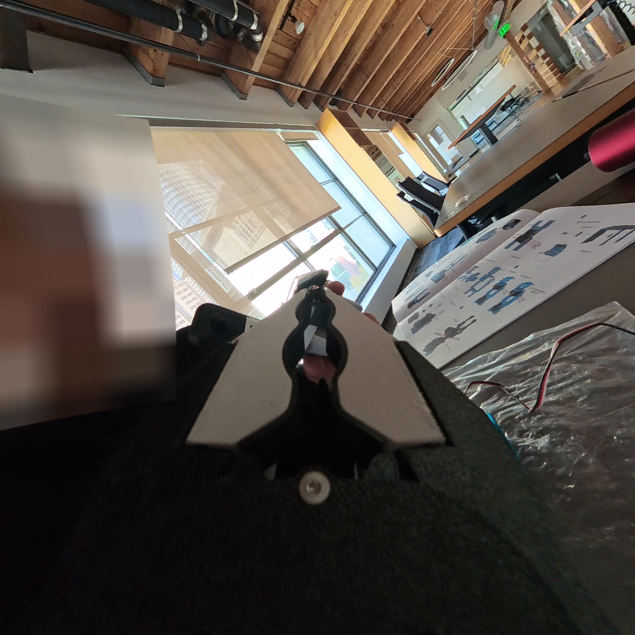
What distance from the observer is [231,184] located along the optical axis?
253.4 centimetres

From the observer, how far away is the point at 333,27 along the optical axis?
346.3 cm

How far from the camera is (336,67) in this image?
15.014 feet

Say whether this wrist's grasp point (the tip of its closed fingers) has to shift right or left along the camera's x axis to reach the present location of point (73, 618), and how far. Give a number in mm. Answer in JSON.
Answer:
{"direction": "left", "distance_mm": 34}

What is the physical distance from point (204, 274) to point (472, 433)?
213.8 cm

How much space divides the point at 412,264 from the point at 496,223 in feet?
13.077

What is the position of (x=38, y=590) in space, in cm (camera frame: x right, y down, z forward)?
(-18.4, 18.0, 17.6)

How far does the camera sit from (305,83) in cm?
394.1

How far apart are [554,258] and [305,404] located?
0.337 metres

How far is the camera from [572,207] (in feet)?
1.185

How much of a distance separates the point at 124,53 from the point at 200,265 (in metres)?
2.070

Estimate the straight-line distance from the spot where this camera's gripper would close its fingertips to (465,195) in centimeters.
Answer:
120.0

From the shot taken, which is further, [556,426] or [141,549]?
[556,426]

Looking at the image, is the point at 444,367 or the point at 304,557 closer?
the point at 304,557

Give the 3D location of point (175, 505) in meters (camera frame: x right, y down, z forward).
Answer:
(-0.026, 0.035, 0.049)

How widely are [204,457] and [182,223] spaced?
7.614 feet

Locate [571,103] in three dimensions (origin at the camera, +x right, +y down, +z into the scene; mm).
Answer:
(955, -808, 1003)

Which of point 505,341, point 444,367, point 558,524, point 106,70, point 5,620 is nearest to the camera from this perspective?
point 558,524

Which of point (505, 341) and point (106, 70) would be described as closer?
point (505, 341)

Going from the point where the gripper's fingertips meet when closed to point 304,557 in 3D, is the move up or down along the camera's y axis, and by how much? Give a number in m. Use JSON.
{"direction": "down", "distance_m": 0.054}

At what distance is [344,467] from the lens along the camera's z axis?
0.955 feet

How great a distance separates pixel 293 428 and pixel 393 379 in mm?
32

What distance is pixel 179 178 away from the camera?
7.151ft

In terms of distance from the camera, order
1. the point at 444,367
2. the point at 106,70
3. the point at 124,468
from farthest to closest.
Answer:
the point at 106,70, the point at 444,367, the point at 124,468

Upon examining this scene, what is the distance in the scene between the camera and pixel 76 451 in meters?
0.241

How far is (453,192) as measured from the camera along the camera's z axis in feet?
4.718

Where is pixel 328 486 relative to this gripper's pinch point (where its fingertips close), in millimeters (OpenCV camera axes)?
(3, 48, -100)
